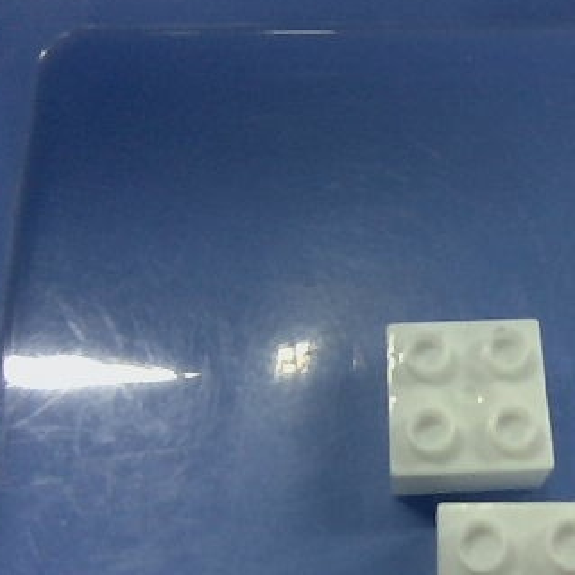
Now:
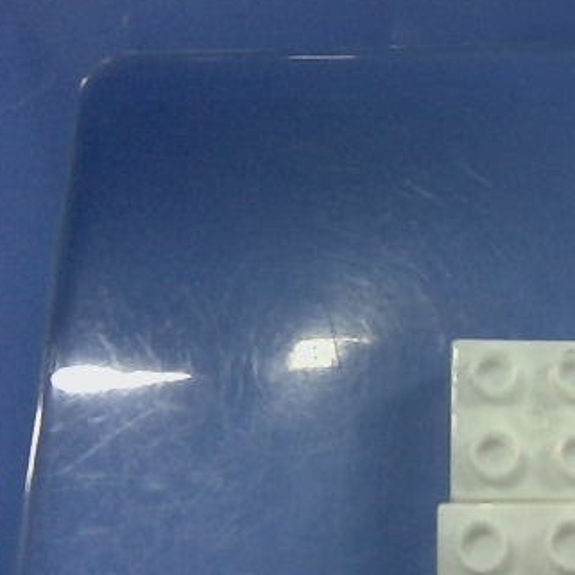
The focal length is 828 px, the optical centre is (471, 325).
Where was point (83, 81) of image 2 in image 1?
[41, 55]
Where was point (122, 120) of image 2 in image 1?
[80, 92]
